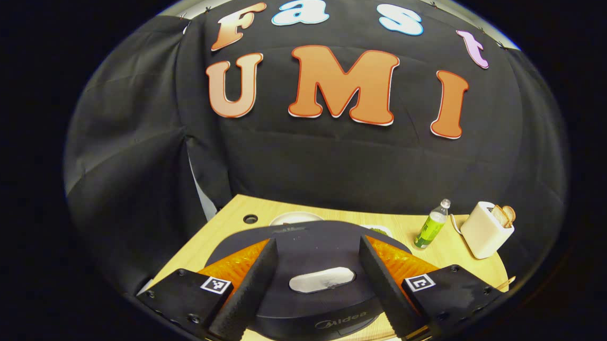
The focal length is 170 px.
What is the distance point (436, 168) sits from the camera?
0.501 meters

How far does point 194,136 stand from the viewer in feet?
2.624

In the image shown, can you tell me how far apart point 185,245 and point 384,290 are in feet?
2.038

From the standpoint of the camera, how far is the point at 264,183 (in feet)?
2.577

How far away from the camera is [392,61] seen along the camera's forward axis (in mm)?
382

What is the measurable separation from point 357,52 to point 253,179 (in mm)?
747

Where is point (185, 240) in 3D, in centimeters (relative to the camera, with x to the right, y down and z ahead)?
(-78.6, 51.9, 82.7)

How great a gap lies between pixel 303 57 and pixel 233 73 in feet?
1.022

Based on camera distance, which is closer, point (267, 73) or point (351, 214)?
point (267, 73)

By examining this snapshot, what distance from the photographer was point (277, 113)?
23.51 inches

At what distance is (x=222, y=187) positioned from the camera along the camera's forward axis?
997mm

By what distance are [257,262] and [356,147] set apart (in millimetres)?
540

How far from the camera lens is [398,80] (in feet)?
1.355

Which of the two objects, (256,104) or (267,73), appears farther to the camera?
(256,104)

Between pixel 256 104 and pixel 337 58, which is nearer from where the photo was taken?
pixel 337 58

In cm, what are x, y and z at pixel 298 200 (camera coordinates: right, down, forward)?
(-2.4, 15.6, 76.8)

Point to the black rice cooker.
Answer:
(314, 316)

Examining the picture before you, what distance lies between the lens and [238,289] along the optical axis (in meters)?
0.066
